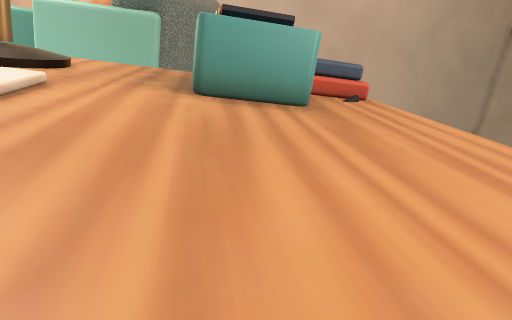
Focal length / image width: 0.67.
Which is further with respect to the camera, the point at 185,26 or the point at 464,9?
the point at 464,9

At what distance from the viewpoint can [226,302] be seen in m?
0.097

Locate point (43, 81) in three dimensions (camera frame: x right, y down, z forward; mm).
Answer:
(-232, -86, 377)

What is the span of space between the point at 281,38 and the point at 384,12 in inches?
106.07

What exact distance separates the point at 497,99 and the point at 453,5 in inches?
36.37

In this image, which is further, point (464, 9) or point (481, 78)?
point (481, 78)

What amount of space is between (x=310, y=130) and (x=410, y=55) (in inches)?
116.49

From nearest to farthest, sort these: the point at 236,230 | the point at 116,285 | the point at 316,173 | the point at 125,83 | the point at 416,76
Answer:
the point at 116,285 → the point at 236,230 → the point at 316,173 → the point at 125,83 → the point at 416,76

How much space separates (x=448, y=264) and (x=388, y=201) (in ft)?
0.186

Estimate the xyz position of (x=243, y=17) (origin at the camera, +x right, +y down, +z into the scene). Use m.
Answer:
(-0.017, -0.191, 0.464)

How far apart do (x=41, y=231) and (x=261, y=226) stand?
7.9cm

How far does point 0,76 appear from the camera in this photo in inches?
12.47

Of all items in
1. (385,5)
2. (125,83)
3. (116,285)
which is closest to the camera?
(116,285)

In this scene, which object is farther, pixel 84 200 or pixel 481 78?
pixel 481 78

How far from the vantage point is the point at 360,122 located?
0.421 meters

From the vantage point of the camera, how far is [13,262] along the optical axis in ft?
0.331

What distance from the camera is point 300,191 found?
0.601ft

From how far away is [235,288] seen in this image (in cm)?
10.3

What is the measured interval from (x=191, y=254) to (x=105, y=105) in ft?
0.805

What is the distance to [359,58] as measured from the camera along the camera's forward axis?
9.252 feet

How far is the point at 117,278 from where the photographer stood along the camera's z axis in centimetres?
10.0

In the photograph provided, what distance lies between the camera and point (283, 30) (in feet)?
1.426

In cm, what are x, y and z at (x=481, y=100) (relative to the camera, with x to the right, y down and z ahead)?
(205.0, -54.1, 314.9)
